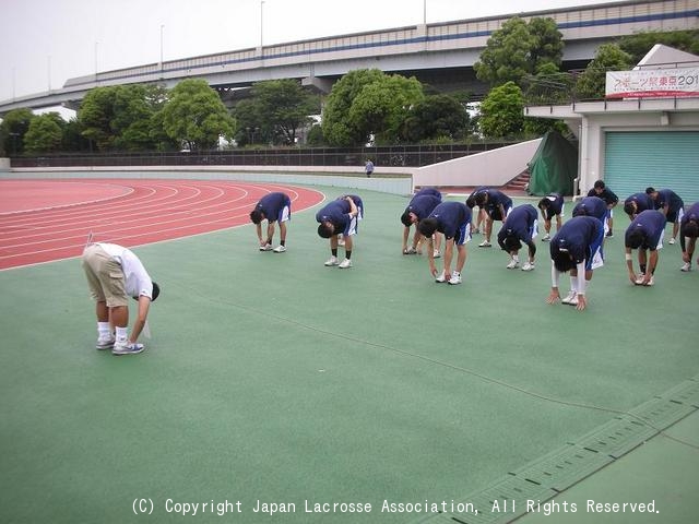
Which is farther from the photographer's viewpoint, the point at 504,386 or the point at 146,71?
the point at 146,71

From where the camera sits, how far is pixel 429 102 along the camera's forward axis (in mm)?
39750

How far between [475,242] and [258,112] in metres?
46.1

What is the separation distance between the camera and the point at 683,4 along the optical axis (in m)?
43.2

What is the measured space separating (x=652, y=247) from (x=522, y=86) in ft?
112

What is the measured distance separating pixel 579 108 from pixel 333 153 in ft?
71.0

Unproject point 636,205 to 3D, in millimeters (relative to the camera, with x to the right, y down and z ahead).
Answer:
(5159, -1012, 12070)

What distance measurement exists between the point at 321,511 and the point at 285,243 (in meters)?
11.1

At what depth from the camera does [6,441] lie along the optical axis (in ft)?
17.2

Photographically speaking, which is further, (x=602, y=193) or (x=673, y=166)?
(x=673, y=166)

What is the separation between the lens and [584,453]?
4.91 meters

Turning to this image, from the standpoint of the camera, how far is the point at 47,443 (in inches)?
205

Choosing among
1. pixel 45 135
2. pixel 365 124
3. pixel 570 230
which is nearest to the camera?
pixel 570 230

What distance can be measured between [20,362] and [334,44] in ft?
186

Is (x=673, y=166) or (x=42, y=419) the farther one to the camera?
(x=673, y=166)

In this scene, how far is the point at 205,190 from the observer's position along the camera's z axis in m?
34.2

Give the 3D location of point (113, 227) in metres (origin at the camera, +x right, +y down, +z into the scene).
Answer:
(-6.61, -0.96, 18.75)

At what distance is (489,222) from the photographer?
46.0 ft

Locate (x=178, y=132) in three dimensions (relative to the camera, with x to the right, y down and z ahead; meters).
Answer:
(-13.59, -10.29, 53.34)

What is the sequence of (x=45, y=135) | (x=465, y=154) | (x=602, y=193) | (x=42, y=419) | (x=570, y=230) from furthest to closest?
(x=45, y=135) > (x=465, y=154) > (x=602, y=193) > (x=570, y=230) > (x=42, y=419)

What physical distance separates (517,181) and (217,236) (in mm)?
17953

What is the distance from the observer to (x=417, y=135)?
39.6 meters

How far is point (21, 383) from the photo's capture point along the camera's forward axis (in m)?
6.53
